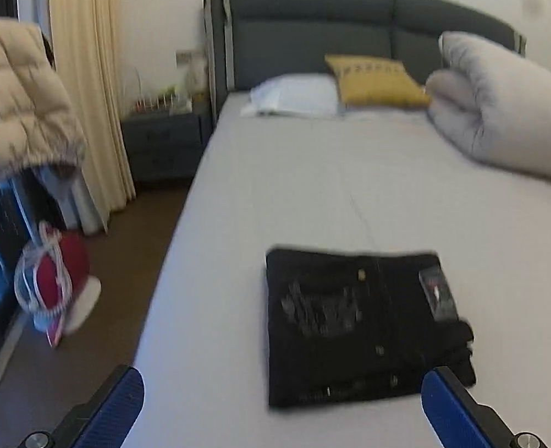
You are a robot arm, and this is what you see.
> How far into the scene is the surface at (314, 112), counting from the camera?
Approximately 1321 millimetres.
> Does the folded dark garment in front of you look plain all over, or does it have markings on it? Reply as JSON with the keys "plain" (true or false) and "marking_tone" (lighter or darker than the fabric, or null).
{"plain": false, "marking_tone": "lighter"}
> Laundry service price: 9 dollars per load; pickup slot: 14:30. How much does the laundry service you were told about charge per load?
9 dollars
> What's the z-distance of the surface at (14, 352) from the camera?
Approximately 1105 millimetres.
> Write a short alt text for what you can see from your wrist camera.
Folded dark clothing on a white-sheeted bed
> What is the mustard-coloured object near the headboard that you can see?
A cushion
